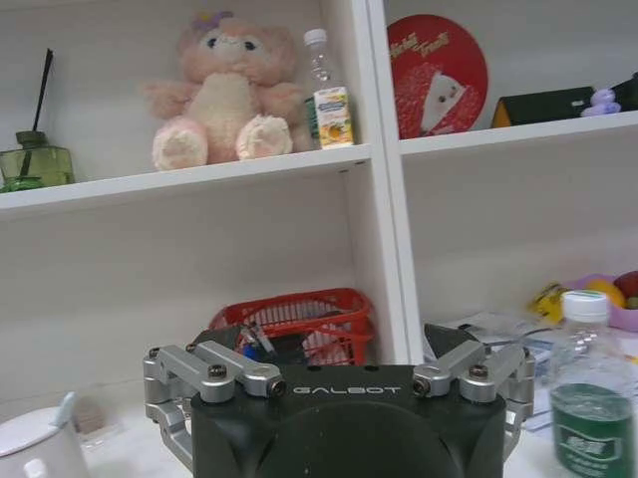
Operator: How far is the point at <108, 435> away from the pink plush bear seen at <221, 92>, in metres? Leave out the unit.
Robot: 0.516
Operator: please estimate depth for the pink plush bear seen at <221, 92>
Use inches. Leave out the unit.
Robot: 22.8
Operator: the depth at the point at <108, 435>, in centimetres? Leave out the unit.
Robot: 53.6
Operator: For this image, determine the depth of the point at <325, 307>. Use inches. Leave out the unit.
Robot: 28.8
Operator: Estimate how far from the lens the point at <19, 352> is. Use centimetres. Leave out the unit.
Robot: 70.0
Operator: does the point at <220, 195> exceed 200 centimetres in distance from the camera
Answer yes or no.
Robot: No.
